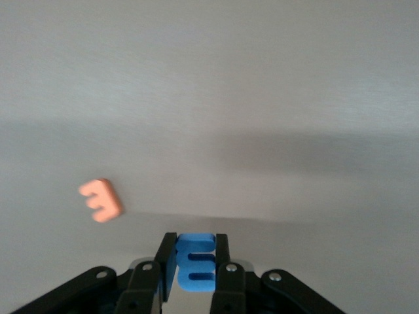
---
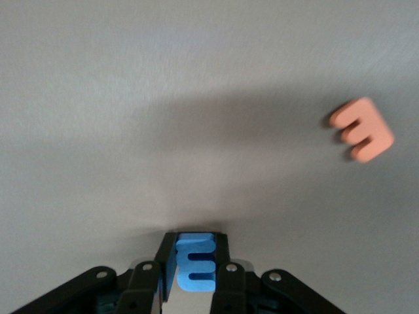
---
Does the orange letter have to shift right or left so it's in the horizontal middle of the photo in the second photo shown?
Left.
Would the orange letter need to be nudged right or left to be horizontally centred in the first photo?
Right.
